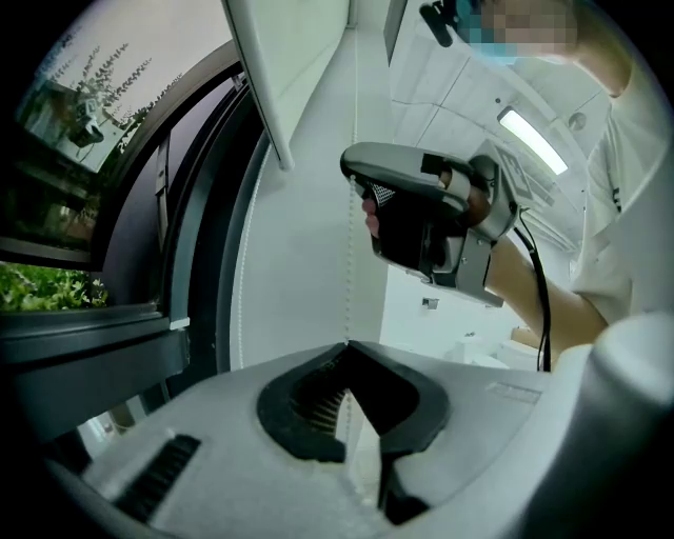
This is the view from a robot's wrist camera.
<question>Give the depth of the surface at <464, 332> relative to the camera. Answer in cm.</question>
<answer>It's about 157.6 cm away.</answer>
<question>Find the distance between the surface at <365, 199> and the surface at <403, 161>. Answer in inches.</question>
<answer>That's roughly 2.0 in.</answer>
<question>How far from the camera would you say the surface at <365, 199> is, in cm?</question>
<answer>Roughly 13.9 cm from the viewpoint.</answer>
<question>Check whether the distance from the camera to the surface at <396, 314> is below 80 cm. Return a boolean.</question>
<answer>false</answer>
